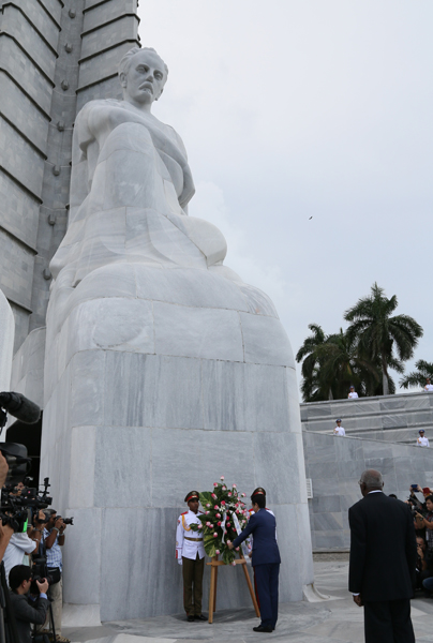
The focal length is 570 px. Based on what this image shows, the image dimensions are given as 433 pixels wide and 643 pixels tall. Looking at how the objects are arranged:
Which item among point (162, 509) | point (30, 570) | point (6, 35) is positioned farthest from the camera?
point (6, 35)

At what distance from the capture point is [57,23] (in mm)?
28562

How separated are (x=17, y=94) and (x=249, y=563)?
23.3m

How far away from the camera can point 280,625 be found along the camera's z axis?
605cm

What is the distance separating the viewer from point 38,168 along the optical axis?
25.7 m

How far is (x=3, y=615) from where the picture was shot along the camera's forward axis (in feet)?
7.39

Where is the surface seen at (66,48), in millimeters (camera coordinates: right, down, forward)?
(-7556, -13786, 28922)

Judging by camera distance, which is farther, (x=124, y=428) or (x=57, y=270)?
(x=57, y=270)

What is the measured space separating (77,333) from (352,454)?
11828 mm

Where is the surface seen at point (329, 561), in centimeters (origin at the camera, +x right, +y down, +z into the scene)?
(299, 634, 1516)

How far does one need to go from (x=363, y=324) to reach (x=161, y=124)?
29309 mm

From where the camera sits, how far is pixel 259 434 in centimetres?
807

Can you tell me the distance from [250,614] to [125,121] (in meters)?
8.54

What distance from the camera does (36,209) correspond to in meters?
25.1

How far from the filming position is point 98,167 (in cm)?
1059

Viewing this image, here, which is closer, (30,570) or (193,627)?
(30,570)

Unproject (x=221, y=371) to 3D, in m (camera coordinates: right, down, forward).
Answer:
(0.07, 0.71, 8.19)

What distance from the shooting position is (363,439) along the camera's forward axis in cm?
1759

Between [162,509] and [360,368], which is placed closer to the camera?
[162,509]

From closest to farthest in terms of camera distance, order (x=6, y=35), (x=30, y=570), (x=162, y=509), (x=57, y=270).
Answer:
1. (x=30, y=570)
2. (x=162, y=509)
3. (x=57, y=270)
4. (x=6, y=35)

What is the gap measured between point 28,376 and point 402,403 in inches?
628

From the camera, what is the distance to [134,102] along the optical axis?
11.8 m

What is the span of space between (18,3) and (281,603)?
27.3 meters
